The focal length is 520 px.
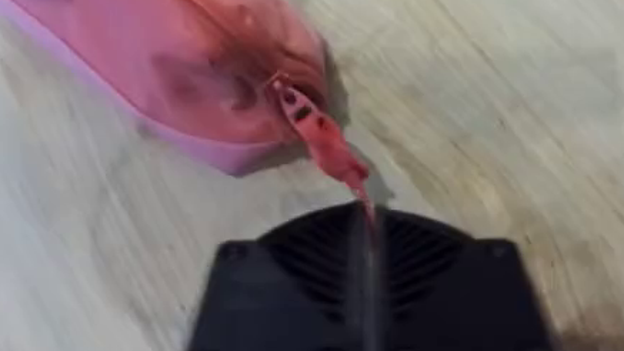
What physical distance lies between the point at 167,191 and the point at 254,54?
3.52 inches

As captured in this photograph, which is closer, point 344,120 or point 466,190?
point 466,190

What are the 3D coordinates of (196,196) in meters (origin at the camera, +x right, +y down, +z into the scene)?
(-0.054, 0.010, 0.253)

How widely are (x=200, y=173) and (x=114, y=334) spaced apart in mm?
82

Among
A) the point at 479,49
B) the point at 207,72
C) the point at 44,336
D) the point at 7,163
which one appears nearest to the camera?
the point at 207,72

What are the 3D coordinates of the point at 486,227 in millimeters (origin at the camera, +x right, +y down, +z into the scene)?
(73, 22, 212)

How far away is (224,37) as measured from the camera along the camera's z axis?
198mm

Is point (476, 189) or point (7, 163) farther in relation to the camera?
point (7, 163)

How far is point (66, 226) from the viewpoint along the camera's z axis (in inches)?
10.54

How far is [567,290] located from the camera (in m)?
0.20

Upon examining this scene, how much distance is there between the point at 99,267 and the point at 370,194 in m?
0.13

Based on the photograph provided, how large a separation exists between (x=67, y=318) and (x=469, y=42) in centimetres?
22.6

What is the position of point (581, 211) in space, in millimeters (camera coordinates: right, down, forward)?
(110, 15, 203)

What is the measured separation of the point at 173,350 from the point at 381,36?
0.564 feet

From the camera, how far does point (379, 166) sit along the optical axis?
23.2 cm

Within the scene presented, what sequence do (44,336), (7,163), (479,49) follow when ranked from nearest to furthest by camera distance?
(479,49) → (44,336) → (7,163)

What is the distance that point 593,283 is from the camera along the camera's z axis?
196mm

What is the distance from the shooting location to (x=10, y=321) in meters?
0.26

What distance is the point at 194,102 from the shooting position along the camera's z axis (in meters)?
0.22

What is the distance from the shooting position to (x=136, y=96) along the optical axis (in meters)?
0.23

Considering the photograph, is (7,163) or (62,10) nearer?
(62,10)

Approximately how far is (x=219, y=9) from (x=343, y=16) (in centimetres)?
7.9

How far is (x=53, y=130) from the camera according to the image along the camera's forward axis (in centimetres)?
28.5
